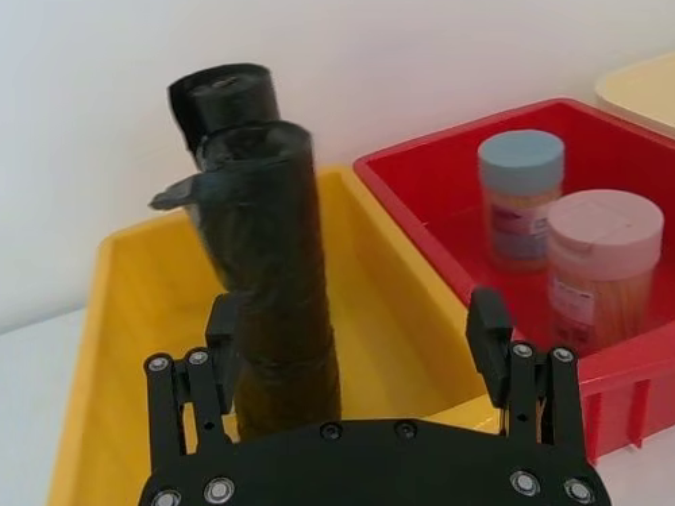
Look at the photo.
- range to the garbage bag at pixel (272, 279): 19 cm
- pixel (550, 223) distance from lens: 25 cm
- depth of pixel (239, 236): 18 cm
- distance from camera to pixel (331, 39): 37 cm
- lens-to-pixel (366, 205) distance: 33 cm
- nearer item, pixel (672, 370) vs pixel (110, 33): Pixel (672, 370)
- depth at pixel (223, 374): 15 cm
